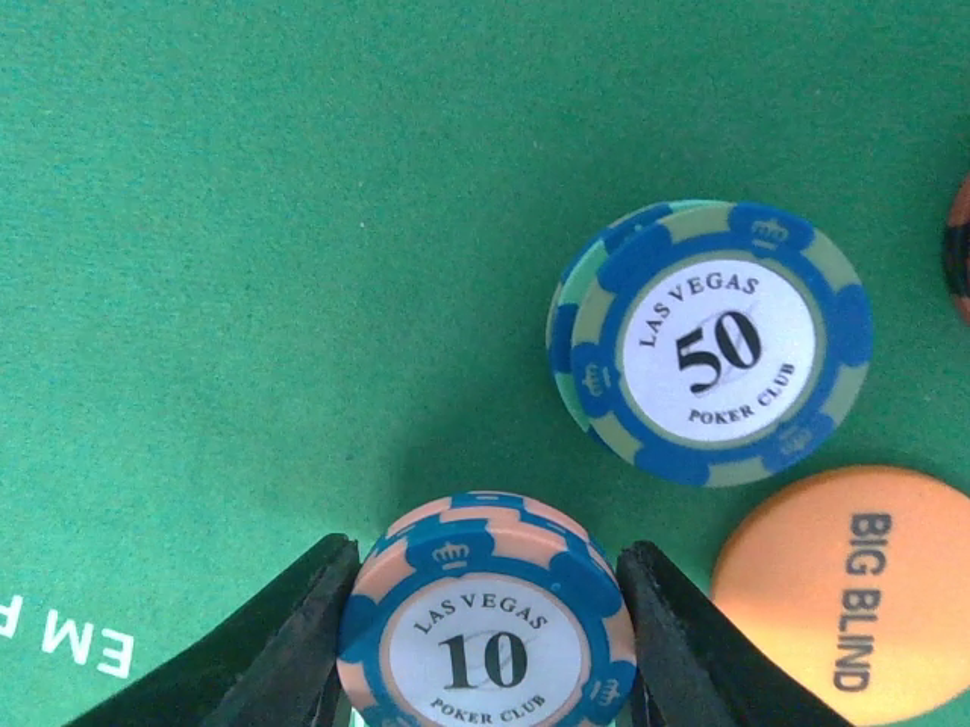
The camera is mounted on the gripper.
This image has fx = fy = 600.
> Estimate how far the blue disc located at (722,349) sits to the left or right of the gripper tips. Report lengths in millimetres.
31 mm right
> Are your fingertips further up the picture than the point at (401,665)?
yes
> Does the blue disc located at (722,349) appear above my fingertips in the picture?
yes
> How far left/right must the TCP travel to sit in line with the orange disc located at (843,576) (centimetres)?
5.8 cm right
